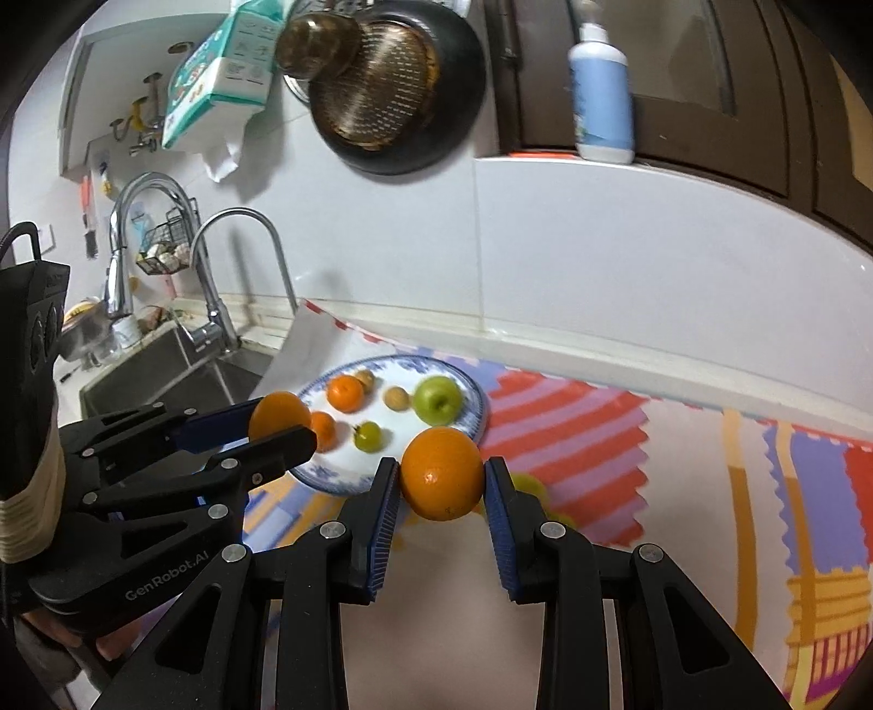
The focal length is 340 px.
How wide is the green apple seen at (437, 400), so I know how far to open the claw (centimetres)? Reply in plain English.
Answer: A grasp on the green apple seen at (437, 400) requires a jaw opening of about 4.8 centimetres.
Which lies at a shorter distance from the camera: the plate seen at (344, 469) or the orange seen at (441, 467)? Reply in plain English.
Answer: Comparing how far the plate seen at (344, 469) and the orange seen at (441, 467) are from the camera, the nearer is the orange.
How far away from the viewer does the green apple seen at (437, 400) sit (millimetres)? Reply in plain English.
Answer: Along the camera's viewing axis, the green apple seen at (437, 400) is 315 millimetres out.
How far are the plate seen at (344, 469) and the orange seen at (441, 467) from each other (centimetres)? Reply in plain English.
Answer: A string stretched from the plate seen at (344, 469) to the orange seen at (441, 467) would measure 21.6 centimetres.
